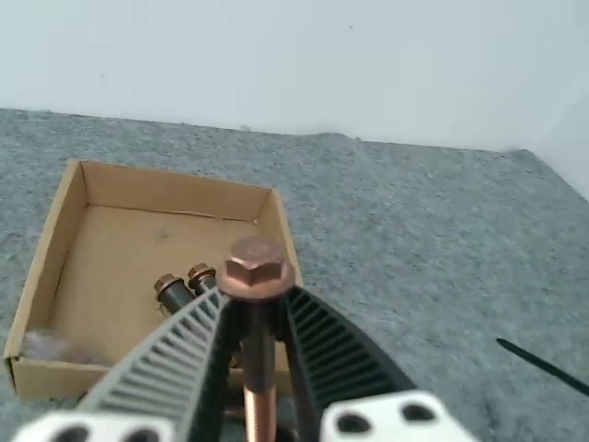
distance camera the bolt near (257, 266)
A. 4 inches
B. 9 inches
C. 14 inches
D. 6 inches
A.
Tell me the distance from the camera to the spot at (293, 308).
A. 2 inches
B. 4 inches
B.
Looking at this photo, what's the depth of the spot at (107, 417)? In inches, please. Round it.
3 inches
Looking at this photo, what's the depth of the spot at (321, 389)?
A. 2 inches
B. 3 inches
B.
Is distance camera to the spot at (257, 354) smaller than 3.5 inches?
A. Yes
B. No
B.
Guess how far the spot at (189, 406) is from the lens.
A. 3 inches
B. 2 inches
A.
